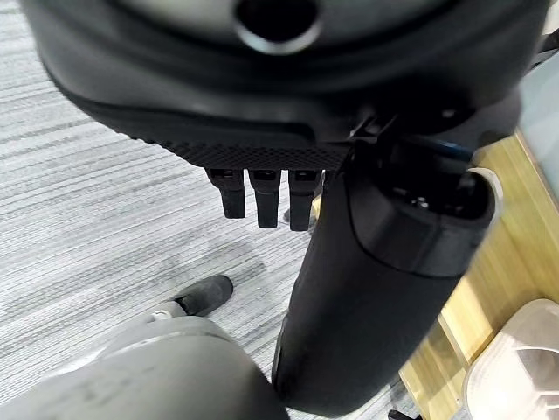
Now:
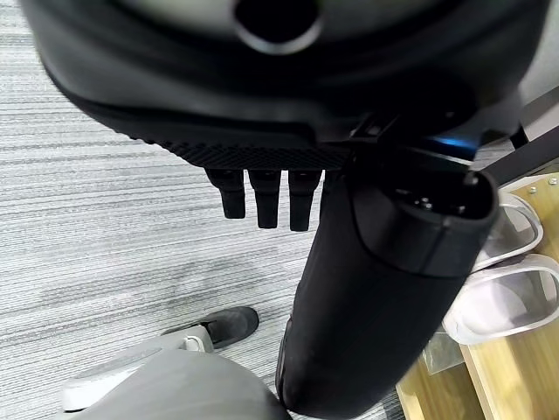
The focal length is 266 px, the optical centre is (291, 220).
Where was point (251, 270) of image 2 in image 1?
[215, 239]
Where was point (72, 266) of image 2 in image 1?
[26, 274]
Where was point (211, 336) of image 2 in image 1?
[187, 309]
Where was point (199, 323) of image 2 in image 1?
[172, 300]
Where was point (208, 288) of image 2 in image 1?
[175, 265]
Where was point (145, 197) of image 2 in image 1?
[82, 186]
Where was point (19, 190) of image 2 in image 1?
out of view
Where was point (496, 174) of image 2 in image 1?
hidden
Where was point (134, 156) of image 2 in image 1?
[58, 145]
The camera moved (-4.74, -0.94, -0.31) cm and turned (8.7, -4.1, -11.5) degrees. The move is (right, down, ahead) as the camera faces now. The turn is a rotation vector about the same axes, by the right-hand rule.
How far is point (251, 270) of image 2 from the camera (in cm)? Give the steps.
In image 1: (215, 239)
Lens distortion: small
With the camera's turn undone = (215, 239) rotated by (-8.7, 4.1, 11.5) degrees = (228, 266)
Shift in x = 228 - 251 = -23 px
Pixels from centre = 228 - 291 = -63 px
Depth = (focal length × move right - pixels from centre × move ahead) / shift = (266 × (-4.74) - (-63) × (-0.31)) / (-23) = (-1260.84 - 19.53) / (-23) = -1280.37 / (-23) = 55.7 cm
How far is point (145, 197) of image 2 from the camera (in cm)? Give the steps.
In image 1: (82, 186)
Lens distortion: small
With the camera's turn undone = (82, 186) rotated by (-8.7, 4.1, 11.5) degrees = (121, 191)
Shift in x = 121 - 145 = -24 px
Pixels from centre = 121 - 291 = -170 px
Depth = (focal length × move right - pixels from centre × move ahead) / shift = (266 × (-4.74) - (-170) × (-0.31)) / (-24) = (-1260.84 - 52.7) / (-24) = -1313.54 / (-24) = 54.7 cm
